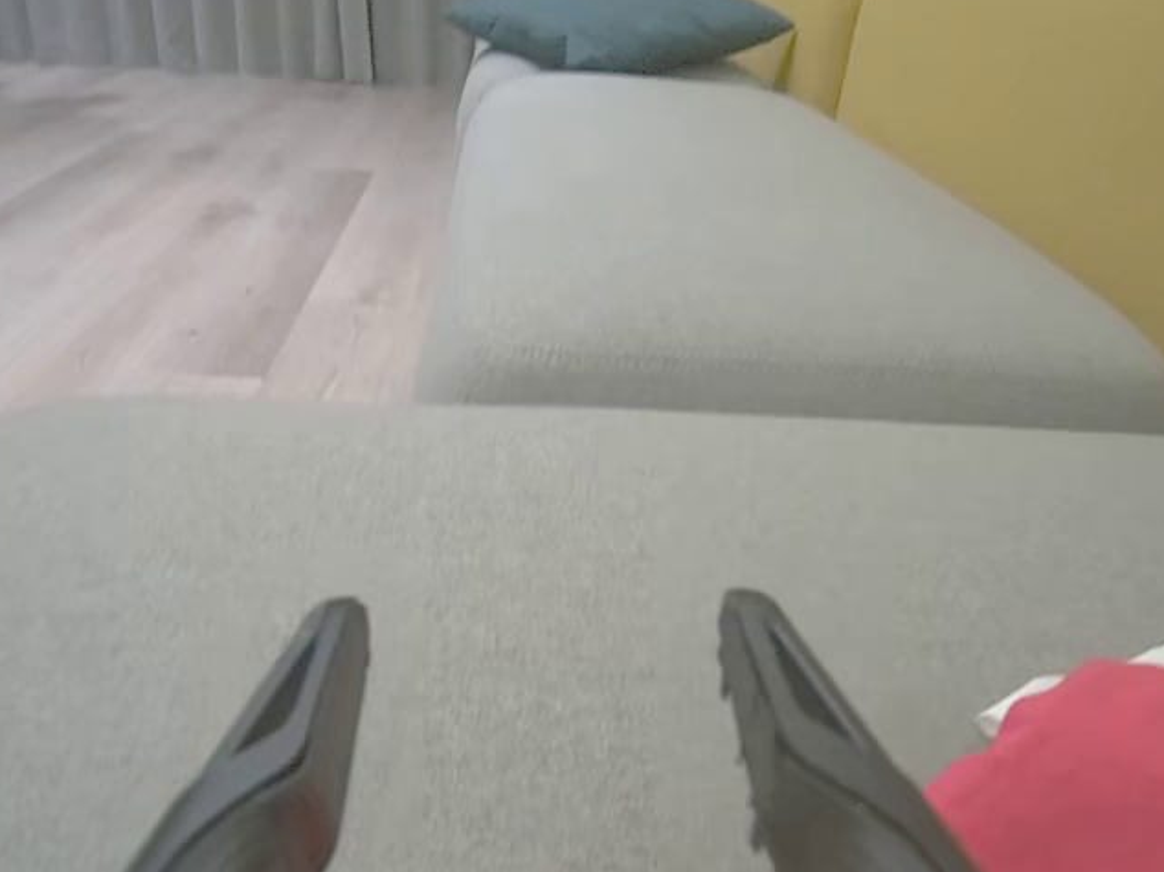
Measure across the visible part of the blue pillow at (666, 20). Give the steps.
True span ≈ 63.4 cm
Opposite edges: (450, 20), (788, 20)
Span in the image = 788 − 450 = 338 px
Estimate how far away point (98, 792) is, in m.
0.237
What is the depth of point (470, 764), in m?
0.247
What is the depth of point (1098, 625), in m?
0.308
